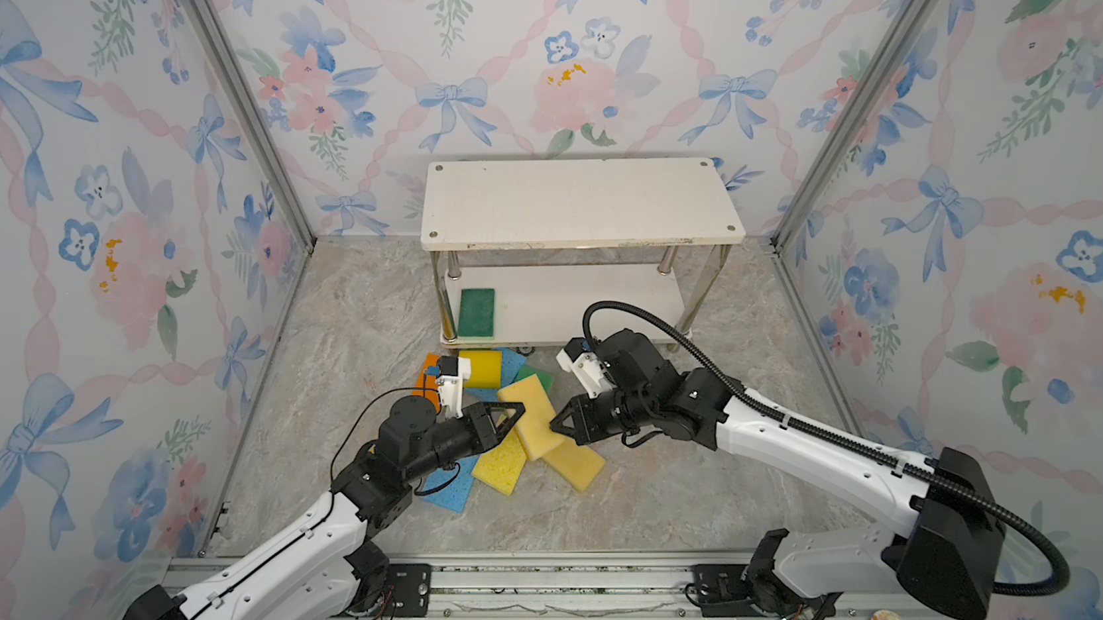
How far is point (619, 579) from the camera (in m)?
0.77
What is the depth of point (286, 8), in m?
0.85
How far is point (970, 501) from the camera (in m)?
0.41
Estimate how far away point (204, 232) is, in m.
0.86
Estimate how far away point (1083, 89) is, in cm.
59.7
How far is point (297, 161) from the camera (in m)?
1.10
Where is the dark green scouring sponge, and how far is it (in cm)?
(476, 308), 99.7 cm
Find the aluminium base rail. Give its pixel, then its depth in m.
(437, 611), 0.745 m
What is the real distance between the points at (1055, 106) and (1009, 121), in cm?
6.0
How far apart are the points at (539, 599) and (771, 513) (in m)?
0.41
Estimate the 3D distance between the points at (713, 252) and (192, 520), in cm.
98.1
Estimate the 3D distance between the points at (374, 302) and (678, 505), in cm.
73.6
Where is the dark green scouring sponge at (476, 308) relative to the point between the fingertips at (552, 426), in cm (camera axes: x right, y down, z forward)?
-13.5, -17.3, 23.4
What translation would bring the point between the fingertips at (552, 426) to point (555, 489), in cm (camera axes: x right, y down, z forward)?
1.3, 13.5, 9.4
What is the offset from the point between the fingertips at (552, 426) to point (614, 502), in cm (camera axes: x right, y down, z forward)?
11.1, 15.2, 8.2
